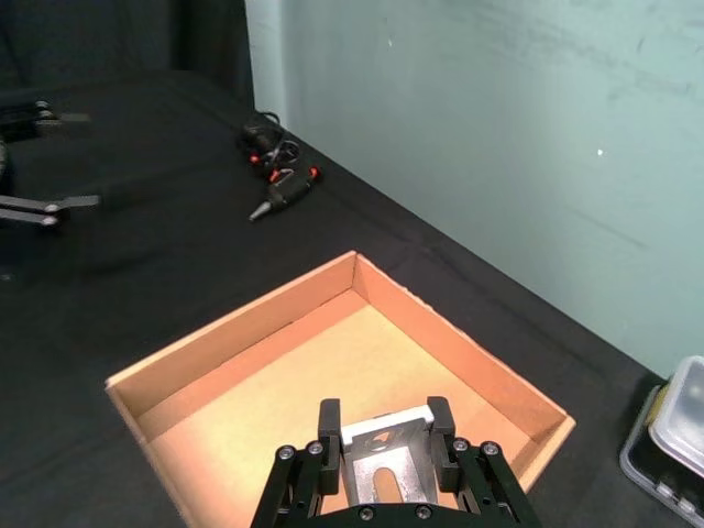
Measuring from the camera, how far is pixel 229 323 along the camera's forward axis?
29.7 centimetres

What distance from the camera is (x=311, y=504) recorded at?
0.12 metres

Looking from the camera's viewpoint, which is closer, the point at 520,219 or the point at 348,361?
the point at 348,361

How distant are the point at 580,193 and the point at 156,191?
1.824 ft

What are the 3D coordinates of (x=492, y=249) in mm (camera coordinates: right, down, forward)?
(253, -28, 774)

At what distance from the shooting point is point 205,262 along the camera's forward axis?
1.294ft

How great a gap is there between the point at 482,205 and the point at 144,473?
64.7 cm

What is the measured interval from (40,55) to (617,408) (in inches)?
36.28

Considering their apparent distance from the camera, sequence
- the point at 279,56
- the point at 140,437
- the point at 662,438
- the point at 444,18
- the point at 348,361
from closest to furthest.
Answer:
the point at 140,437 → the point at 662,438 → the point at 348,361 → the point at 444,18 → the point at 279,56

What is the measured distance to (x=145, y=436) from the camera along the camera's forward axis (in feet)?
0.88

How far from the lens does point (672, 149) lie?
509 millimetres

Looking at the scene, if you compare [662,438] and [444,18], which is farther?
[444,18]

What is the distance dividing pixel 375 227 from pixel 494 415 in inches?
8.88

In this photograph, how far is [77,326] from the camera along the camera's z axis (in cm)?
32.6

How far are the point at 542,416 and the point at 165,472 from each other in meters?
0.24

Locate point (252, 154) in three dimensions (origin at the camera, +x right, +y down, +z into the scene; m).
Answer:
(-0.117, -0.131, 0.512)

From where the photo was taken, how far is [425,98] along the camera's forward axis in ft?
2.47

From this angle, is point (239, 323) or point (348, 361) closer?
point (239, 323)

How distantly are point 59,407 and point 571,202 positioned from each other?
2.115 ft

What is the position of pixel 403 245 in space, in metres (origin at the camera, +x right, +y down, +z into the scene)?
(0.053, -0.019, 0.439)

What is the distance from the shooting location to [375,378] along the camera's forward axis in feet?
1.04

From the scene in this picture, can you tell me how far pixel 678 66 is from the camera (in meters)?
0.48

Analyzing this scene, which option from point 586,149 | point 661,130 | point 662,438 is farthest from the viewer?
point 586,149
